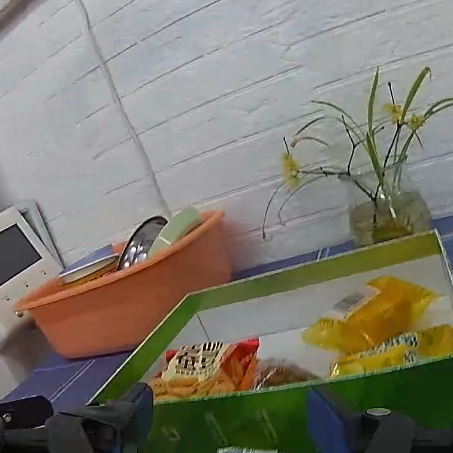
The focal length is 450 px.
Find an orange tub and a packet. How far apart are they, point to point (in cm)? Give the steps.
Orange tub: pixel (104, 315), depth ≈ 57.5 cm
Packet: pixel (380, 312), depth ≈ 33.0 cm
Offset in the image plane ≈ 28.4 cm
Depth offset = 57.5 − 33.0 = 24.5 cm
Total distance = √(offset in the image plane² + depth offset²) = √(28.4² + 24.5²) = 37.5 cm
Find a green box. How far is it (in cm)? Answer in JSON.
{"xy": [271, 307], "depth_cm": 47.3}
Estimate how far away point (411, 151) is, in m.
0.604
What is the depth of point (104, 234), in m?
0.859
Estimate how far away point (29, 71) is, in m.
0.759
